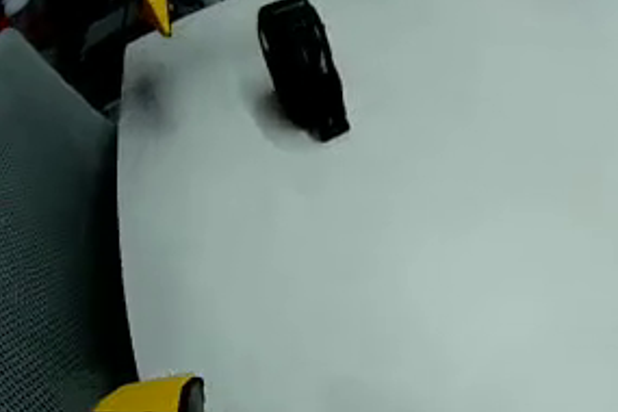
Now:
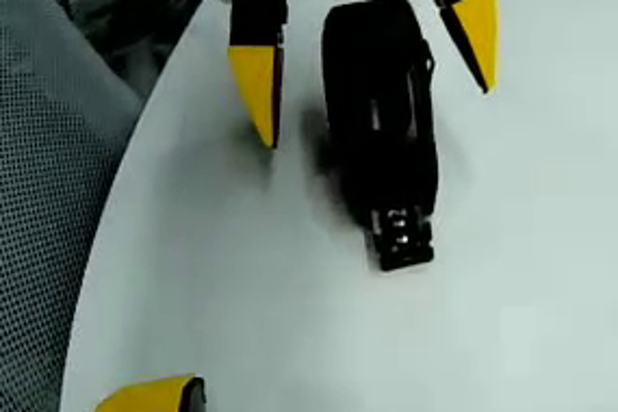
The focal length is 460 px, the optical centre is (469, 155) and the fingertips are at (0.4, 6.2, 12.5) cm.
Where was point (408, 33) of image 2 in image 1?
[310, 14]
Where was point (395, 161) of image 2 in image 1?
[320, 85]
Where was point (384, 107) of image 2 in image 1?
[308, 48]
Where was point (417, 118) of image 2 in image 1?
[326, 59]
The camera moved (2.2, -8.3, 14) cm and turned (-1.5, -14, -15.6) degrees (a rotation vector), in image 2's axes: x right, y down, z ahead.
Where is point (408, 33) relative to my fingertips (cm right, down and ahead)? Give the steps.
In image 1: (310, 14)
Lens distortion: too large to triangulate
Depth by eye: about 19.7 cm
Right of the camera: about -2.7 cm
Down from the camera: about -5.4 cm
From the fingertips = (right, down, depth) - fingertips = (-2.7, -5.4, 19.7) - (0.4, 6.2, 12.5) = (-3.1, -11.6, 7.2) cm
If I closed now, would that point be between the fingertips? no
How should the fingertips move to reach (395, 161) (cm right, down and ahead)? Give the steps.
In image 1: (320, 85)
Lens distortion: too large to triangulate
Depth by eye: about 18.9 cm
Right of the camera = (x - centre x) * depth / focal length = (395 - 469) * 18.9 / 460 = -3.0 cm
Down from the camera = (y - centre y) * depth / focal length = (161 - 155) * 18.9 / 460 = 0.2 cm
From the fingertips = (right, down, depth) - fingertips = (-3.0, 0.2, 18.9) - (0.4, 6.2, 12.5) = (-3.4, -6.0, 6.4) cm
If I closed now, would that point be between the fingertips? no
